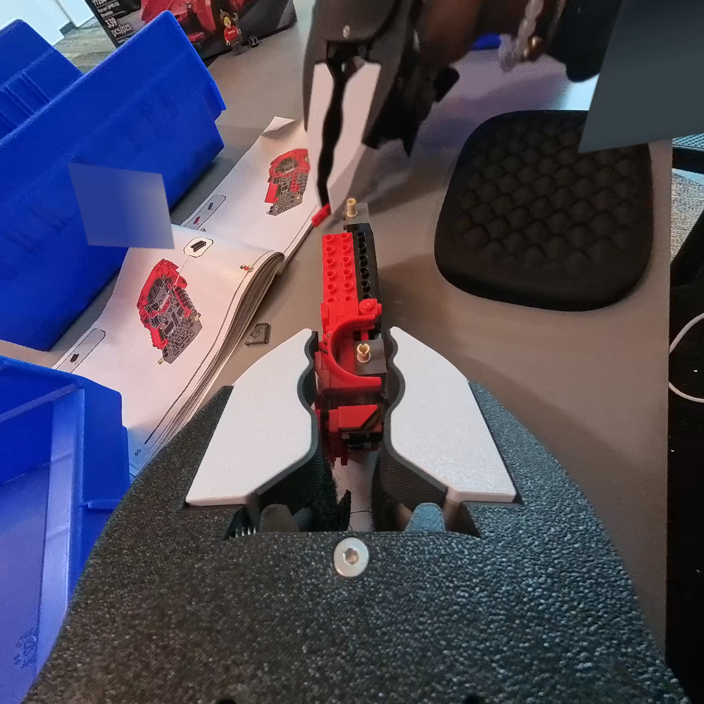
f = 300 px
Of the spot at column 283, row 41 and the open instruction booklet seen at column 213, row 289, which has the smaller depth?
Should be the open instruction booklet seen at column 213, row 289.
